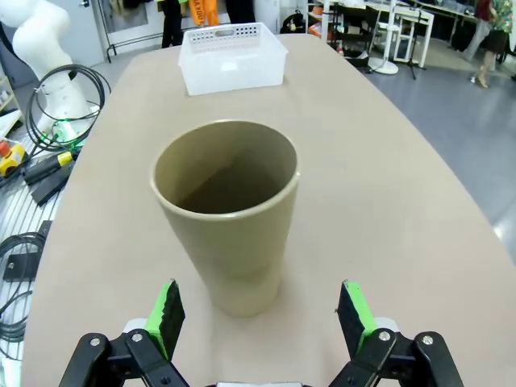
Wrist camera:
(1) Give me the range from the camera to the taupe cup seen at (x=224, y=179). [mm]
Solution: 219
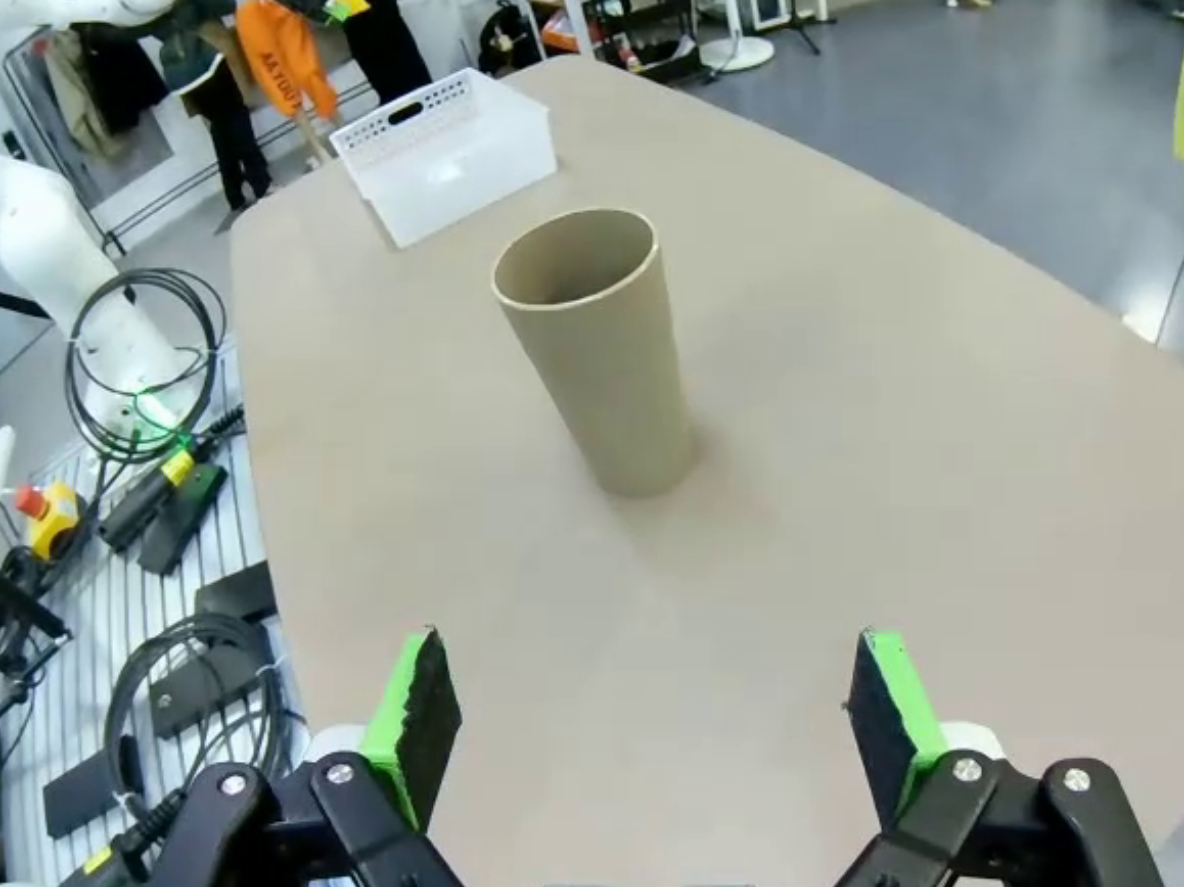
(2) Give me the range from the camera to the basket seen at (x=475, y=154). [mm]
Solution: 705
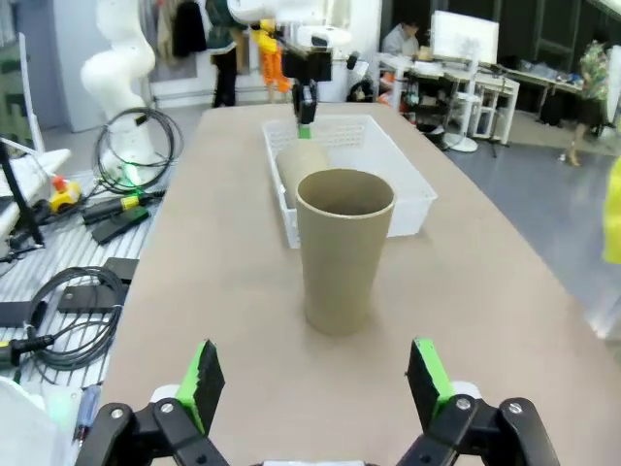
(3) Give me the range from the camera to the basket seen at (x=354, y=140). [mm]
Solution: 670
